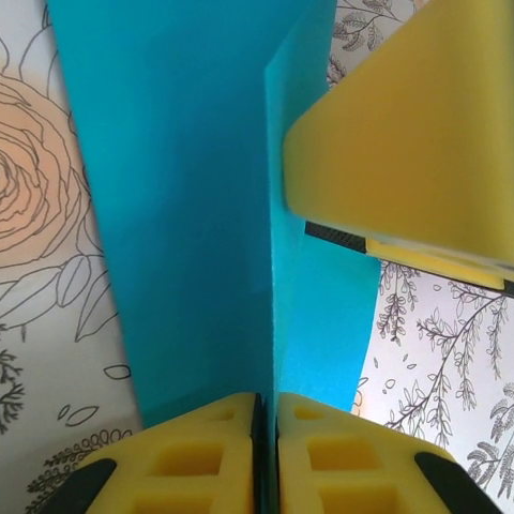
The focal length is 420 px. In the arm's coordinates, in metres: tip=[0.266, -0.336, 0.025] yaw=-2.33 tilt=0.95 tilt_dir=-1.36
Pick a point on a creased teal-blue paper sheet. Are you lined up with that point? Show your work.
Creased teal-blue paper sheet: at (187, 91)
Where the gripper would land if lowered straight down: (240, 408)
Gap right in the picture: about -0.023 m
Gap up in the picture: about 0.072 m
Picture right, in the arm's axes = (cos(yaw), sin(yaw)) = (cos(-2.33), sin(-2.33)) = (-0.688, -0.725)
Picture up, in the arm's axes = (-sin(yaw), cos(yaw)) = (0.725, -0.688)
Move = gap right * picture right + gap up * picture up = -0.023 * (-0.688, -0.725) + 0.072 * (0.725, -0.688) = (0.068, -0.033) m
Goal = tip + move = (0.266, -0.336) + (0.068, -0.033) = (0.334, -0.369) m
Length of the move = sqrt(0.068^2 + (-0.033)^2) = 0.076 m
Lined up (within 0.02 m)? 0.076 >= 0.02, so no
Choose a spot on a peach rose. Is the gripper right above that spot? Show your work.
Peach rose: at (0, 197)
Where the gripper would land if lowered straight down: (240, 408)
Gap right in the picture: about -0.056 m
Gap up in the picture: about 0.040 m
Picture right, in the arm's axes = (cos(yaw), sin(yaw)) = (cos(-2.33), sin(-2.33)) = (-0.688, -0.725)
Picture up, in the arm's axes = (-sin(yaw), cos(yaw)) = (0.725, -0.688)
Move = gap right * picture right + gap up * picture up = -0.056 * (-0.688, -0.725) + 0.040 * (0.725, -0.688) = (0.068, 0.013) m
Goal = tip + move = (0.266, -0.336) + (0.068, 0.013) = (0.334, -0.323) m
Length of the move = sqrt(0.068^2 + 0.013^2) = 0.069 m
Lined up (within 0.02 m)? 0.069 >= 0.02, so no
